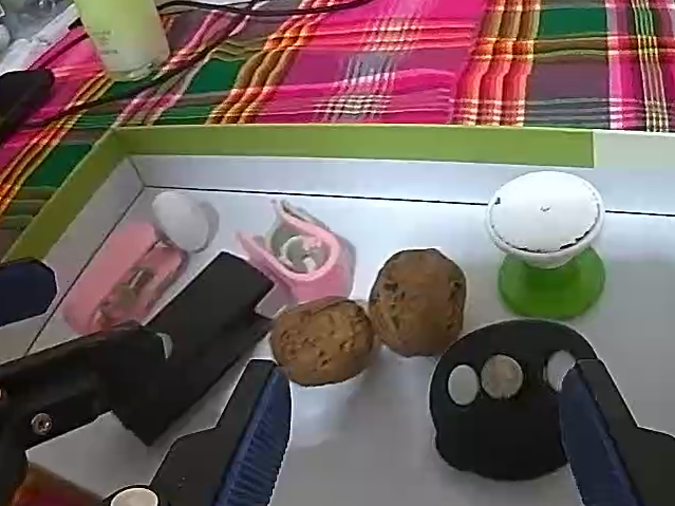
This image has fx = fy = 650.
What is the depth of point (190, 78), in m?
0.360
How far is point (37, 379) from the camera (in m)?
0.115
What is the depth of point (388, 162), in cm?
23.0
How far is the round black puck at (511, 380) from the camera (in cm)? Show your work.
True size ≈ 4.2 cm
Opposite edges: (482, 477), (530, 319)
Size in pixels = √((530 − 482)² + (477 − 319)²) = 165 px
Distance = focal length × true size / size in pixels = 650 × 4.2 / 165 = 16.5 cm
